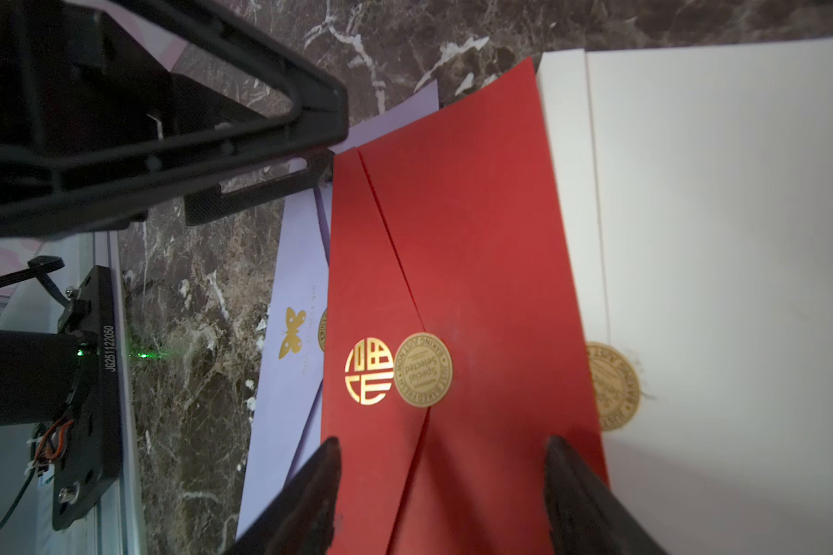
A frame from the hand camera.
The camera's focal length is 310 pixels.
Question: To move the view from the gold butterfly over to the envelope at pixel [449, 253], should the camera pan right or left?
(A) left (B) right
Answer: B

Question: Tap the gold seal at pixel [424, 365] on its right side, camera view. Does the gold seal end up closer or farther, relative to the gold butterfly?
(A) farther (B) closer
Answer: B

